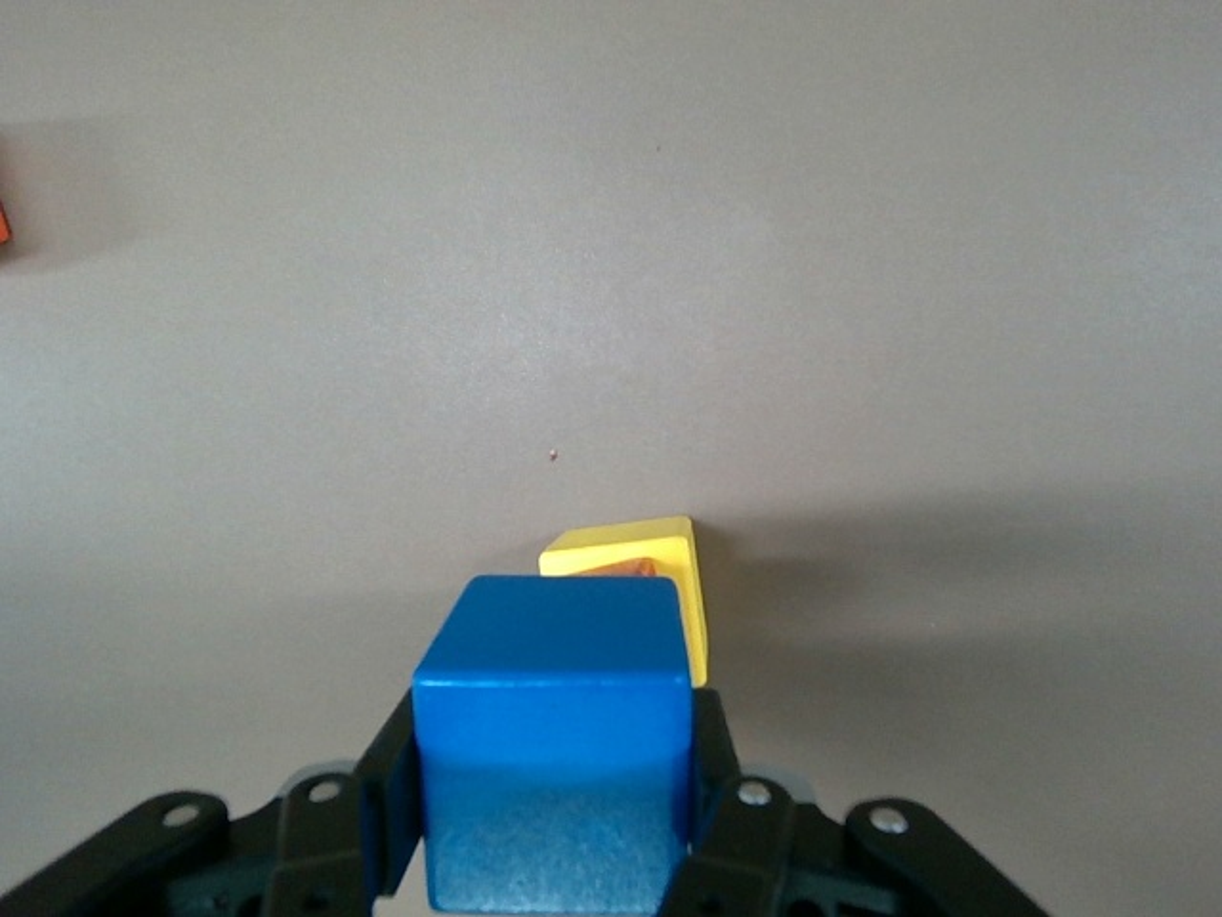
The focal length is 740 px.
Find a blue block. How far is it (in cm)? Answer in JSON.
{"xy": [554, 679], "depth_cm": 12.9}
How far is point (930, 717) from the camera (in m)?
0.276
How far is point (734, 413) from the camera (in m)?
0.277
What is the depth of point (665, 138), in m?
0.273
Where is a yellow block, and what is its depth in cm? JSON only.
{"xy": [663, 543], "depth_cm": 23.9}
